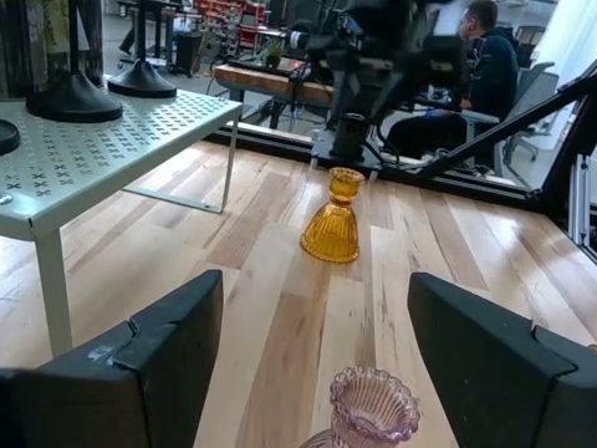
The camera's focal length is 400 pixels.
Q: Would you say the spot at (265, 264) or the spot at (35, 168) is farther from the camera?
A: The spot at (265, 264)
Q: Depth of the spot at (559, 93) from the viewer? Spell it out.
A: Sixty-nine centimetres
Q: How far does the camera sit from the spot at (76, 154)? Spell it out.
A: Twenty-six centimetres
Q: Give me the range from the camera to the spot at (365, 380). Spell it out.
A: Nineteen centimetres
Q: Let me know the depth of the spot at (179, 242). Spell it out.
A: Forty-four centimetres
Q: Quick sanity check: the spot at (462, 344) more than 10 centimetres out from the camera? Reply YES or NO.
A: NO
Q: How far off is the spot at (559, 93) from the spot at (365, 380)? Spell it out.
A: Seventy-one centimetres
